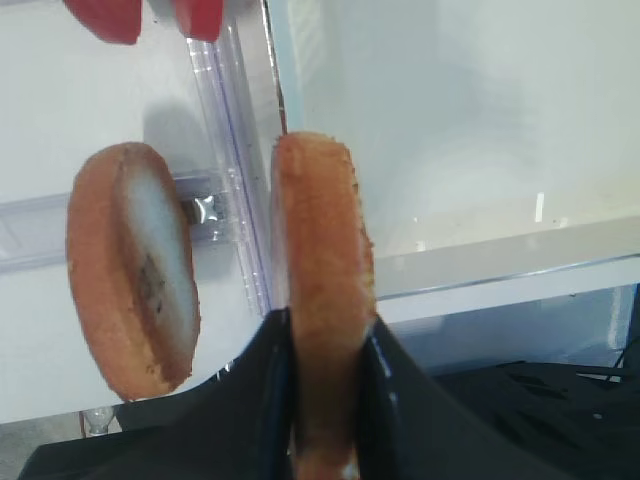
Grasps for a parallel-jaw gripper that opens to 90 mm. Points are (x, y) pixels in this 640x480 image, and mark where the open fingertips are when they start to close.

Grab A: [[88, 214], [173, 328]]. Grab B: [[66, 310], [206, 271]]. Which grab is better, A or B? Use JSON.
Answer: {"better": "B", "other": "too_narrow"}

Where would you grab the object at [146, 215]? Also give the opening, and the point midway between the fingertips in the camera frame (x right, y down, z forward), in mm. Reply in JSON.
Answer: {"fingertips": [[36, 266], [224, 295]], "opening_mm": 64, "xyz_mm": [-66, 23, 175]}

